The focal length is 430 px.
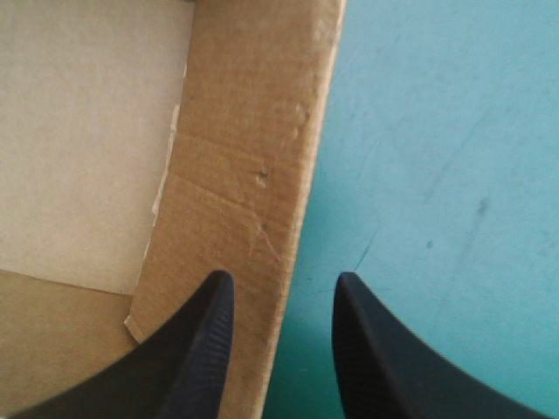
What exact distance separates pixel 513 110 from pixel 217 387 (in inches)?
8.96

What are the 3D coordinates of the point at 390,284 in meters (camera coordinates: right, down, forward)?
(0.066, 0.056, 0.254)

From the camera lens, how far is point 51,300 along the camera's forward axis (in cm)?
23.1

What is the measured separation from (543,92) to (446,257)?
109mm

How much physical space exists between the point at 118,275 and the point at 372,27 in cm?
20.4

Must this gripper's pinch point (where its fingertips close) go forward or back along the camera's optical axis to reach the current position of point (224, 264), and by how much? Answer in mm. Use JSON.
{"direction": "forward", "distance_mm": 38}

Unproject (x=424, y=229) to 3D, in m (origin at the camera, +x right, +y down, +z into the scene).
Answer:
(0.085, 0.023, 0.252)

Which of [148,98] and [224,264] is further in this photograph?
[148,98]

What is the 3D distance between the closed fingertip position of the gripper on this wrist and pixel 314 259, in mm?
133

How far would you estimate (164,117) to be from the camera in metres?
0.249

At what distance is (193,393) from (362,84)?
0.209 metres

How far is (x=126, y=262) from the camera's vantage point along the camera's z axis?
0.252 metres

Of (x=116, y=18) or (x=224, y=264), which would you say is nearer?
(x=224, y=264)

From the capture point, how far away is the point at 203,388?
0.082 m

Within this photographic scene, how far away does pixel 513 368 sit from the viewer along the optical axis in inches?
10.07

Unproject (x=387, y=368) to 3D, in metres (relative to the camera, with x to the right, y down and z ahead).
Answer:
(0.019, 0.031, 0.074)

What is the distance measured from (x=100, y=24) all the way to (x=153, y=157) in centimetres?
8.0

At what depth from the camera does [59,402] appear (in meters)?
0.062

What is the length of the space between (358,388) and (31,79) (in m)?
0.245

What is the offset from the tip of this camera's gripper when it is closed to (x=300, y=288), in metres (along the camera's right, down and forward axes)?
(0.012, 0.026, 0.132)

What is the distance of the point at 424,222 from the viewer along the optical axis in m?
0.251

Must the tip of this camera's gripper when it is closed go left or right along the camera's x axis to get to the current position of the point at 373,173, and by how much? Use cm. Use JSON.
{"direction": "right", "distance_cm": 5.4}

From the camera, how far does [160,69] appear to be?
0.813 feet

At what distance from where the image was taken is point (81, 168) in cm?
25.0
